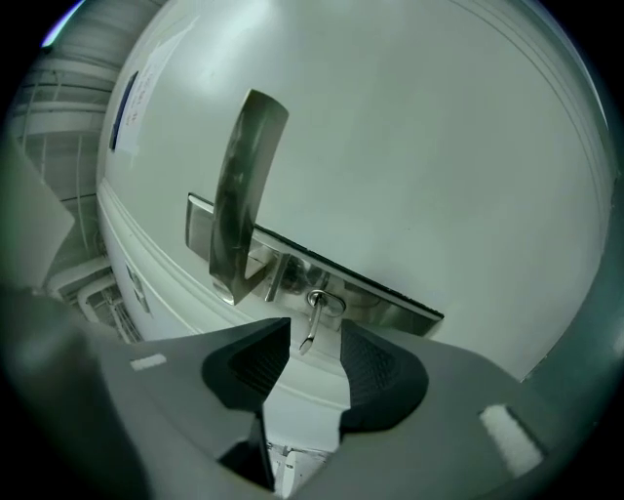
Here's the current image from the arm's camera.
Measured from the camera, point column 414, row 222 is 103 millimetres away.
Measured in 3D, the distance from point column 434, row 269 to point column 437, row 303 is 43 millimetres.
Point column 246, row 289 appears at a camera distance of 105 millimetres.
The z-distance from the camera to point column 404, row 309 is 132 millimetres.
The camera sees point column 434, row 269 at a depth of 111 millimetres.
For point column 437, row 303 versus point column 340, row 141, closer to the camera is point column 340, row 141.
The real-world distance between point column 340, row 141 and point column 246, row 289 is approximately 134 millimetres.
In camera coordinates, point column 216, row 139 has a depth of 111 millimetres.
